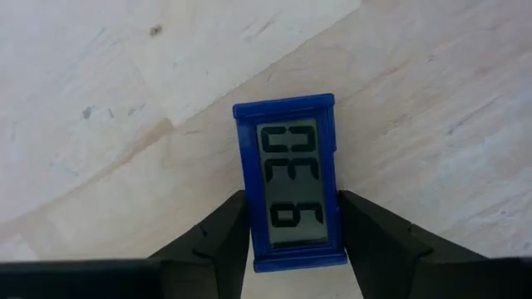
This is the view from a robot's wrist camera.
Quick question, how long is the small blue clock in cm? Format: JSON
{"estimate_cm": 6.0}

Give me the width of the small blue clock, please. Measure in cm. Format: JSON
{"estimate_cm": 3.2}

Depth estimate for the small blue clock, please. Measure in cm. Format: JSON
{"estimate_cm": 9.6}

